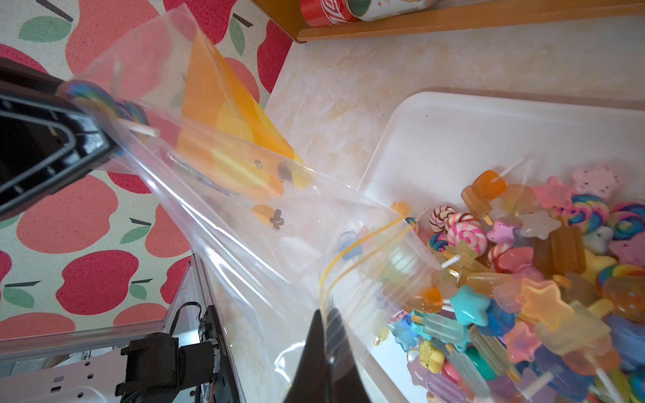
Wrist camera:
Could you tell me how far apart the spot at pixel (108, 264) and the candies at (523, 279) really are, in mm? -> roughly 772mm
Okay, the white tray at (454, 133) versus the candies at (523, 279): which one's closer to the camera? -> the candies
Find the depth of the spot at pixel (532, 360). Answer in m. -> roughly 0.133m
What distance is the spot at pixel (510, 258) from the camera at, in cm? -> roughly 15.8cm
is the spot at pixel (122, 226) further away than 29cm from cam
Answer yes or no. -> yes
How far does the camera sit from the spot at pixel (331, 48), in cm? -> roughly 41.6cm
